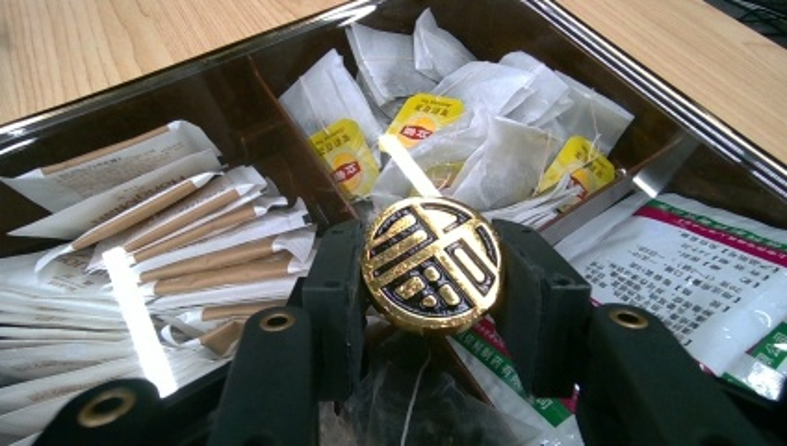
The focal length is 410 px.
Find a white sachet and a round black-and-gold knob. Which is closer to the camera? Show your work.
White sachet: pixel (383, 54), depth: about 18.0 cm
Round black-and-gold knob: pixel (433, 259), depth: about 8.3 cm
Compare the depths: 8.3 < 18.0
Closer to the camera: round black-and-gold knob
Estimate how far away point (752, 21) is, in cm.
132.7
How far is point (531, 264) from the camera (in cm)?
7.6
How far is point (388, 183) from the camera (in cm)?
14.2
